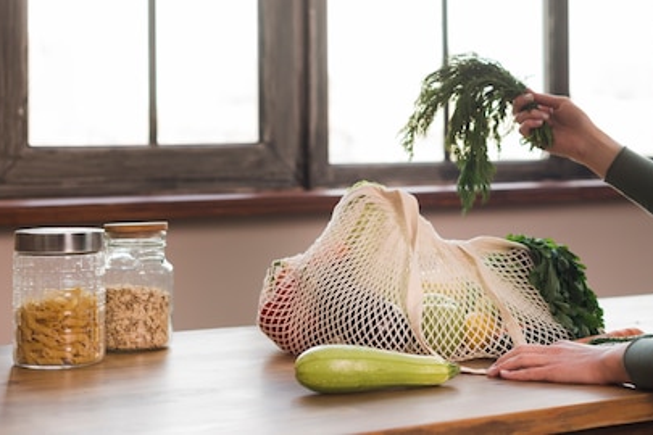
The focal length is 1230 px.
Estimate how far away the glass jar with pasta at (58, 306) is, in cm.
154.6
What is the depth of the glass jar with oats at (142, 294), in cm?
166.6
